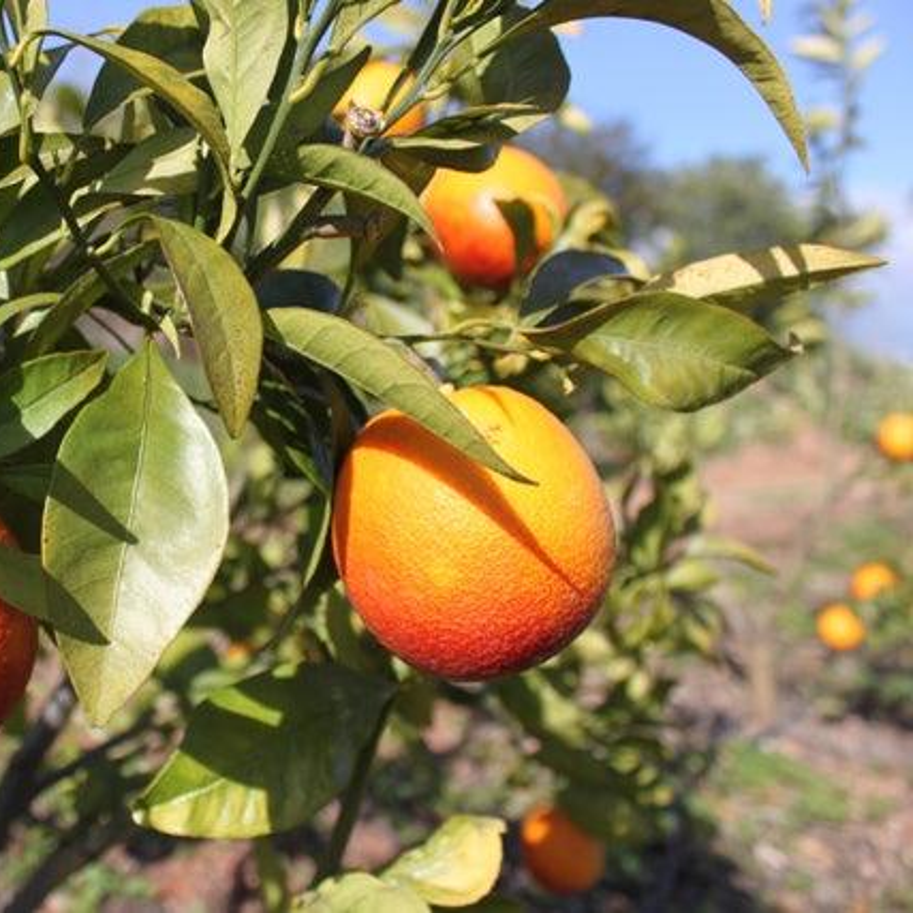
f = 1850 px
In reality, the red-blushed orange @ [473, 539] is 0.076m wide.
The green leaf @ [133, 529] is roughly 0.044m across.
From the green leaf @ [133, 529] to the red-blushed orange @ [473, 539] it is 0.098m.
Physically, the green leaf @ [133, 529] is about 0.088m in length.
